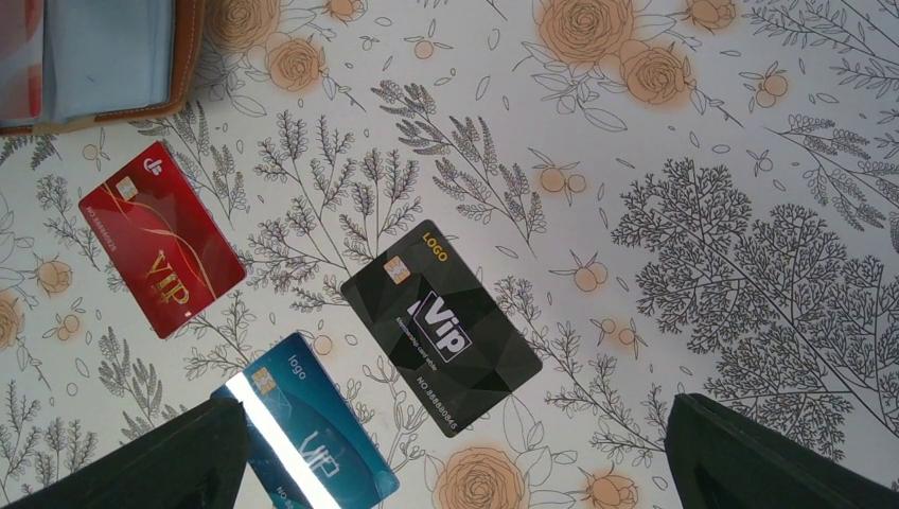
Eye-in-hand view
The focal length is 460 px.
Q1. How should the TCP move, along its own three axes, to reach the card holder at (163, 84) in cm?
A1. 14.4 cm left; 5.4 cm up; 15.6 cm forward.

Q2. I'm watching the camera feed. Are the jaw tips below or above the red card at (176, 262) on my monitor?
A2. Below.

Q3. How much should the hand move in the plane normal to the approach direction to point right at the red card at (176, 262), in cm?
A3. 14.0 cm left; 2.5 cm down.

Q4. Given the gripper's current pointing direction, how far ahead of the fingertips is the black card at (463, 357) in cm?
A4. 9.4 cm.

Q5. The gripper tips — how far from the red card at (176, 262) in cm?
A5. 18.9 cm.

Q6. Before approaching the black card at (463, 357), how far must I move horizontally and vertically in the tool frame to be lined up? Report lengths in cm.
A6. 0.1 cm right; 5.7 cm down.

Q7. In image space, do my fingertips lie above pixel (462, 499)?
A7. Yes.

